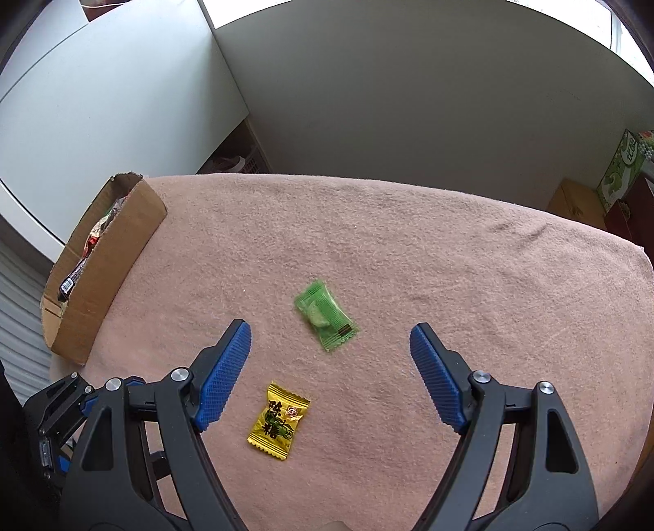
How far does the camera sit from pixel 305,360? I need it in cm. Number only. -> 15.6
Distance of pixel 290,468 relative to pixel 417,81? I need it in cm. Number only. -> 67.5
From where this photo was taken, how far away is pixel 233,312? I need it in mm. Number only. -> 185
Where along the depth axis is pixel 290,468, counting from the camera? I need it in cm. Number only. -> 11.7
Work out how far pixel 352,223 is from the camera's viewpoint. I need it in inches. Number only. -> 7.9
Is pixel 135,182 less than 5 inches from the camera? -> no
